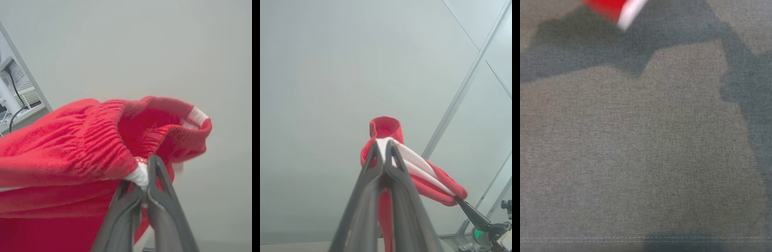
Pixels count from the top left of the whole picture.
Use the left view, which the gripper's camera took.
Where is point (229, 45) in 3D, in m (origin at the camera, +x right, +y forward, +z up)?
(0.196, 0.406, 0.153)

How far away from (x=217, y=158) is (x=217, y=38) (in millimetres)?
269

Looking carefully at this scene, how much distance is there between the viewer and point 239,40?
395 mm

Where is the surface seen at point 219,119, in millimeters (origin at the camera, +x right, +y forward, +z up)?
(206, 472, 15)

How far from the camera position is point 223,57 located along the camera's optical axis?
42.0cm

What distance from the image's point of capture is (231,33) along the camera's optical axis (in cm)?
39.6

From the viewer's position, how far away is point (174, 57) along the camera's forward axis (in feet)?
1.510

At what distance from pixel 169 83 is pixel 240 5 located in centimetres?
19.6

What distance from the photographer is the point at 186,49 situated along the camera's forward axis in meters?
0.444

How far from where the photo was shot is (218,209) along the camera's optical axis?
22.38 inches

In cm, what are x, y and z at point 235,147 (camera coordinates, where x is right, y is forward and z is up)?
(24.4, 48.0, -4.7)

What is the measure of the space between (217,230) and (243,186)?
172 mm

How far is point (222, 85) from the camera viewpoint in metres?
0.443

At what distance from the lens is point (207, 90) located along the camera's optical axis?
46.1 cm

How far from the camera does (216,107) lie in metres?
0.465
